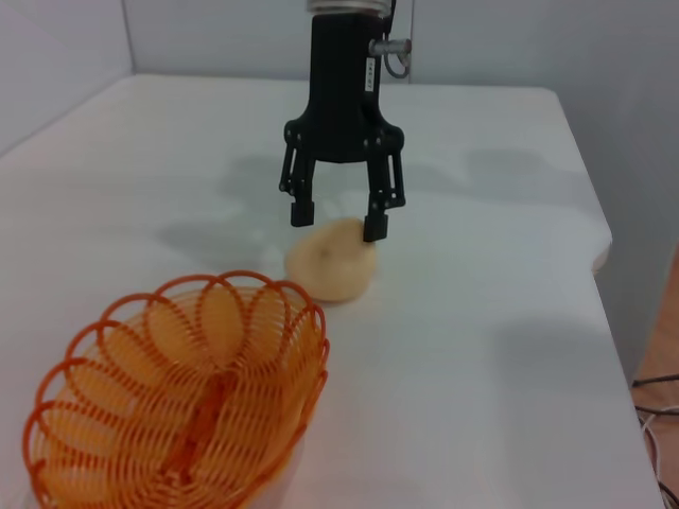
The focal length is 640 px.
Question: Which is nearer to us in this shot, pixel 237,146 or the pastry at pixel 331,269?
Answer: the pastry at pixel 331,269

Question: If I'm looking through this camera, how far away is pixel 253,210?
Answer: 56.3 centimetres

Question: Can you tell how far pixel 401,360 is from the camera?
Answer: 39.6 centimetres

Question: What's the depth of pixel 455,20 in this frame?
Answer: 82.1 centimetres

